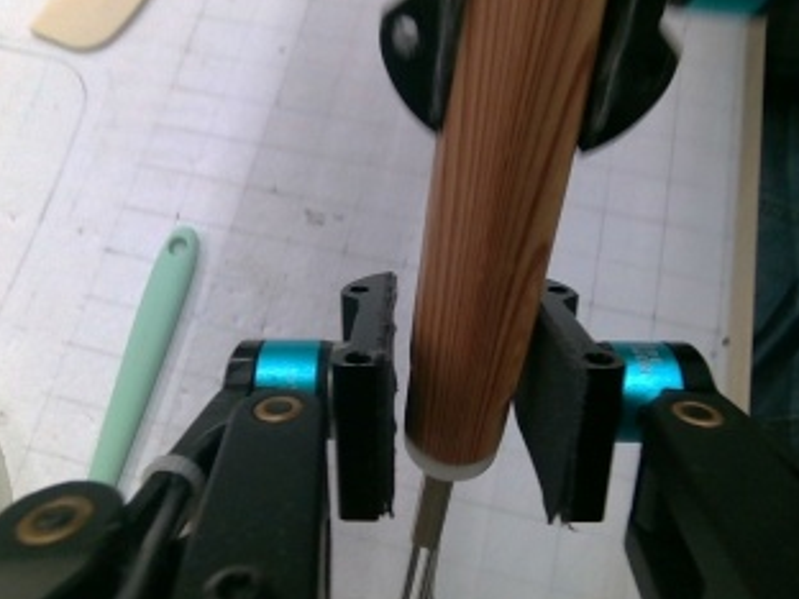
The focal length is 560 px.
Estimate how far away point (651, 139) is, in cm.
22.7
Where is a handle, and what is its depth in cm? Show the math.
Position in the image: (526, 57)
Edges: (429, 214), (552, 239)
Apparent span = sqrt((552 - 429)^2 + (239 - 214)^2) = 126 px
Physical span: about 1.6 cm
Distance = focal length * physical span / apparent span = 560 * 1.6 / 126 = 7.1 cm
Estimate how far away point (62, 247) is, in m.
0.221
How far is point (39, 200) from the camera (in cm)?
22.7
